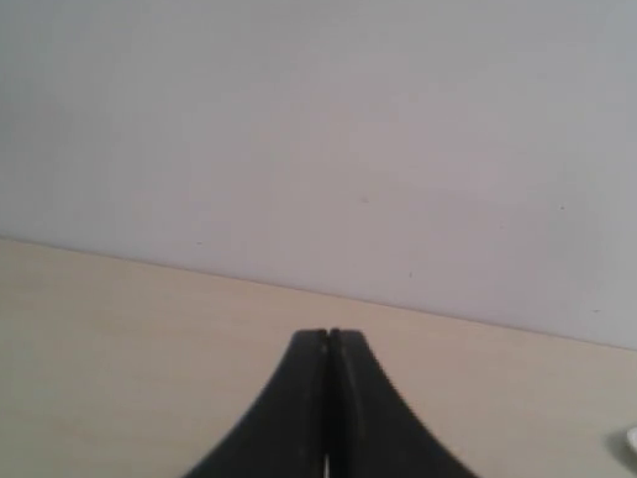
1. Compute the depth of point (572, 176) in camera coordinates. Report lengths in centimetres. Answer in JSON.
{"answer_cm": 54.0}
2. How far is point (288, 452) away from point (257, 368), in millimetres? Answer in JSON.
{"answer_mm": 417}
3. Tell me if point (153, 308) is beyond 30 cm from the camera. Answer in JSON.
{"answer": true}
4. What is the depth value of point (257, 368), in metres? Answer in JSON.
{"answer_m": 0.484}
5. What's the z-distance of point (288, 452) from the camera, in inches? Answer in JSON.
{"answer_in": 3.0}
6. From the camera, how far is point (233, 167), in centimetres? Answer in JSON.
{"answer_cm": 55.6}
